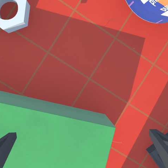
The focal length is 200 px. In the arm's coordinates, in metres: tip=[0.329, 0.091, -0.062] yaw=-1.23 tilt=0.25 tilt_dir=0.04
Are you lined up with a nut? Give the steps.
Nut: pixel (11, 23)
Spot straight below the gripper: (81, 124)
Gap right in the image ≈ -0.056 m
Gap up in the image ≈ 0.081 m
Image right, in the arm's axes = (cos(yaw), sin(yaw)) = (cos(-1.23), sin(-1.23)) = (0.334, -0.942)
Image up, in the arm's axes = (-sin(yaw), cos(yaw)) = (0.942, 0.334)
Move = gap right · image right + gap up · image up = -0.056 · (0.334, -0.942) + 0.081 · (0.942, 0.334) = (0.058, 0.080) m
Goal = tip + move = (0.329, 0.091) + (0.058, 0.080) = (0.387, 0.171) m
Distance to move = √(0.058² + 0.080²) = 0.099 m
Lined up (within 0.02 m)? 0.099 ≥ 0.02, so no
